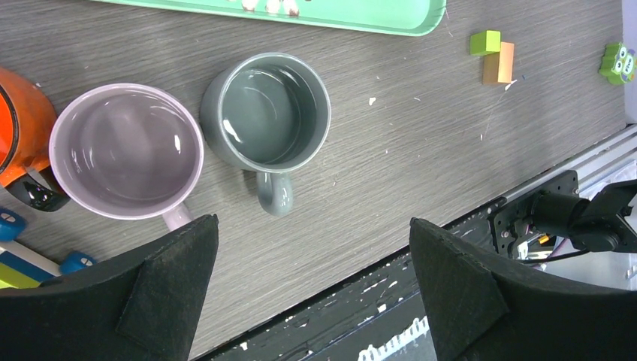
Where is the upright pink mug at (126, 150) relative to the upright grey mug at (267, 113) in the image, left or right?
Left.
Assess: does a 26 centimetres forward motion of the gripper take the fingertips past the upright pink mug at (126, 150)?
Yep.
